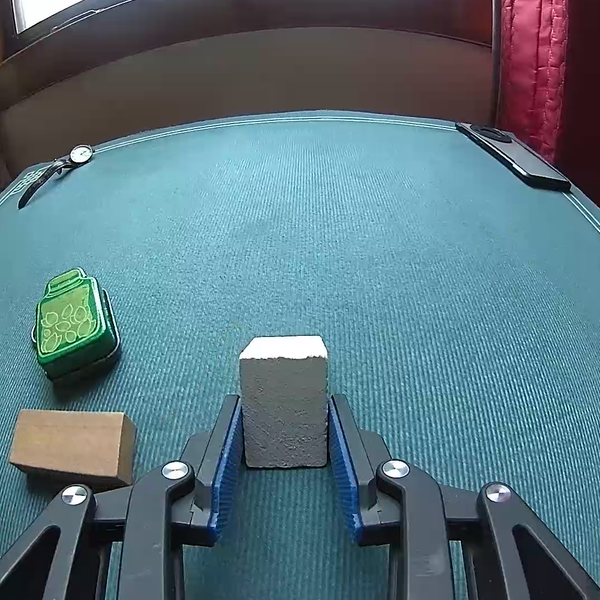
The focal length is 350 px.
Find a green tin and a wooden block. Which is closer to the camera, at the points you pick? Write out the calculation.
Green tin: pixel (76, 339), depth ≈ 13.7 cm
Wooden block: pixel (281, 371), depth ≈ 11.2 cm
Depths: 11.2 < 13.7
Answer: wooden block
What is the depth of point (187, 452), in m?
0.086
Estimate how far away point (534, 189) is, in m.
0.260
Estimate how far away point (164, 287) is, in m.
0.184
